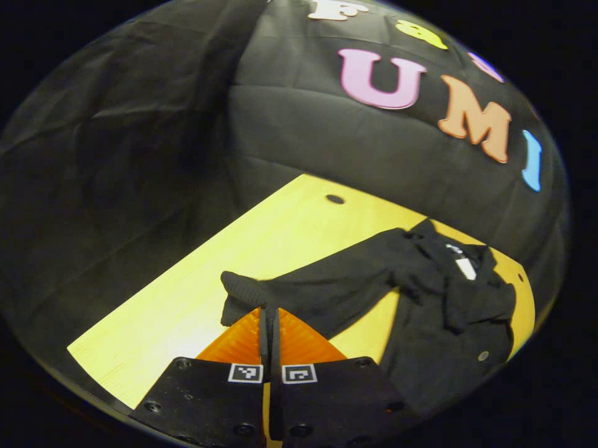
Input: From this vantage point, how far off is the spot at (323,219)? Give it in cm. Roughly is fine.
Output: about 37 centimeters
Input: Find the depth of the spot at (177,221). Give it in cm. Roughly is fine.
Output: about 54 centimeters
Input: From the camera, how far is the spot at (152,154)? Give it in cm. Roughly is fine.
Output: about 36 centimeters
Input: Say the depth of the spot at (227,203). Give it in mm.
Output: about 830 millimeters
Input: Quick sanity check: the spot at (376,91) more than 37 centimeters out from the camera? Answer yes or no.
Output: yes
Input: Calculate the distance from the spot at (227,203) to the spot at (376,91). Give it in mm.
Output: about 792 millimeters
